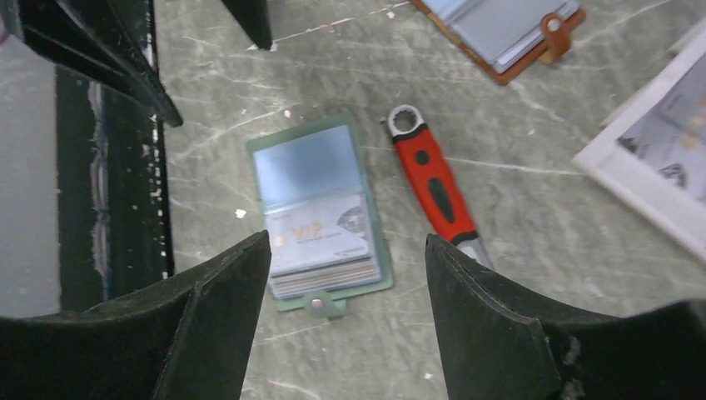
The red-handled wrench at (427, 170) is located 0.176 meters from the end effector's fingertips.
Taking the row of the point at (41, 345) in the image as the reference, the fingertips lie above it.
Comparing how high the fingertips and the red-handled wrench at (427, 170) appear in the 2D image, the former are lower.
